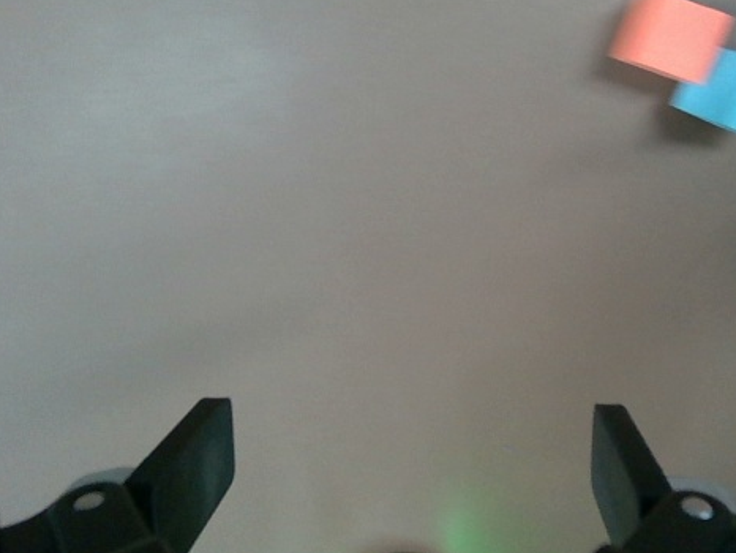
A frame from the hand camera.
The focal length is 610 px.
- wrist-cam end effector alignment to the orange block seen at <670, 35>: right: 7.4 in, up: 6.7 in
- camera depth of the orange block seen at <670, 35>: 19.7 in
